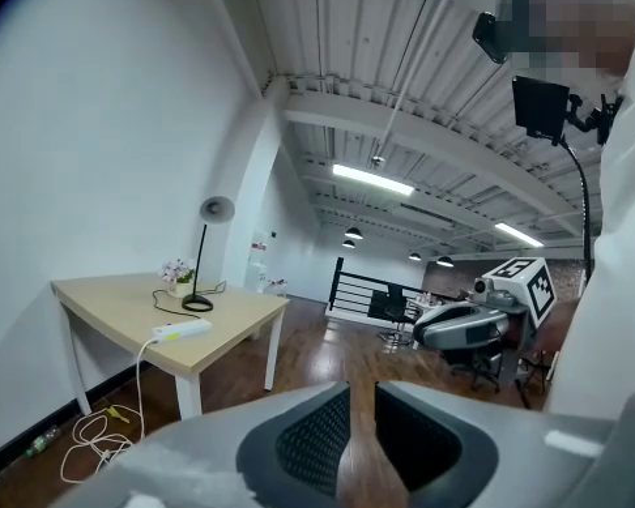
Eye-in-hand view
From the viewpoint of this photo, the surface at <221, 210> is 0.84 m away.
The camera sees the surface at <434, 286> at a depth of 4.10 m.
From the lens, the surface at <302, 234> is about 4.60 m away.
The camera sees the surface at <344, 400> at a depth of 0.08 m.
The range from the camera to the surface at <190, 325> is 0.57 m.
The distance between the lens and the surface at <481, 393> is 1.41 m.
The surface at <498, 122> appears at a camera distance of 1.39 m.
As the crow flies, the surface at <190, 325> to the surface at <302, 234> is 4.09 m.
